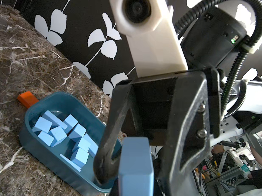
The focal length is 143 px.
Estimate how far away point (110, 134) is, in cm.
10.7
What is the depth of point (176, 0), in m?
0.554
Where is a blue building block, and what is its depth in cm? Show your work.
Location: (136, 178)
Endpoints: (118, 185), (153, 185)
Size in pixels = 153 − 118 = 35 px
Physical size ≈ 1.4 cm
Depth = focal length × physical size ÷ size in pixels = 143 × 1.4 ÷ 35 = 5.7 cm
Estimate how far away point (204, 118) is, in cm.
10.1
